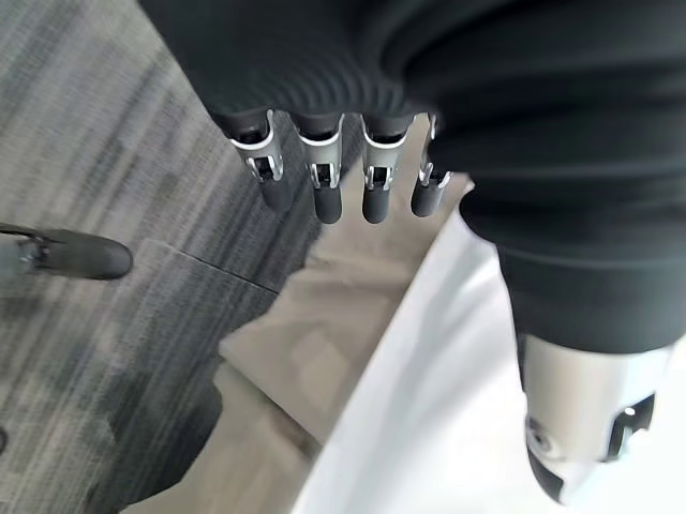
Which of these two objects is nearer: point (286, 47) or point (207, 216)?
point (286, 47)

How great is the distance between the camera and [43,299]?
0.58 meters

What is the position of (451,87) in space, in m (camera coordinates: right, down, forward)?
(0.016, -0.030, 0.054)

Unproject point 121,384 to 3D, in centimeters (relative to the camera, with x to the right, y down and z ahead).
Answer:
(-44.7, 21.3, 65.9)

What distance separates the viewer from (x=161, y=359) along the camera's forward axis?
690 mm

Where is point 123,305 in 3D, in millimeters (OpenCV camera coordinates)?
(-432, 56, 642)

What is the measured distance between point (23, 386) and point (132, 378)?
0.536ft

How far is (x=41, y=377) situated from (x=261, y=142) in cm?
73.2

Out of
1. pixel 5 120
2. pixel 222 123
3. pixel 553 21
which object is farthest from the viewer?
pixel 5 120

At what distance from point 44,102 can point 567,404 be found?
2.639 ft

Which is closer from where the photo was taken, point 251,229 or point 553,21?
point 553,21

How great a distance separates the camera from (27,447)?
1.951 feet

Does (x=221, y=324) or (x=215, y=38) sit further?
(x=221, y=324)

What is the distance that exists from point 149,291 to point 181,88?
396mm

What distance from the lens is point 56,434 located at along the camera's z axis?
2.017 feet

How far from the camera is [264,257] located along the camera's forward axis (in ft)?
2.55

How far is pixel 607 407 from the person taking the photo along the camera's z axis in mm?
58

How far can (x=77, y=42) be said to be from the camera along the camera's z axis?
56.6 cm

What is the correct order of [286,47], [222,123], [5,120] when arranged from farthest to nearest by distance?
1. [5,120]
2. [222,123]
3. [286,47]

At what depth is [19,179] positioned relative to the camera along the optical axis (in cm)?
55.3

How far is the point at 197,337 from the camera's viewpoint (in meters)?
0.72

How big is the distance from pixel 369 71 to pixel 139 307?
2.398 ft
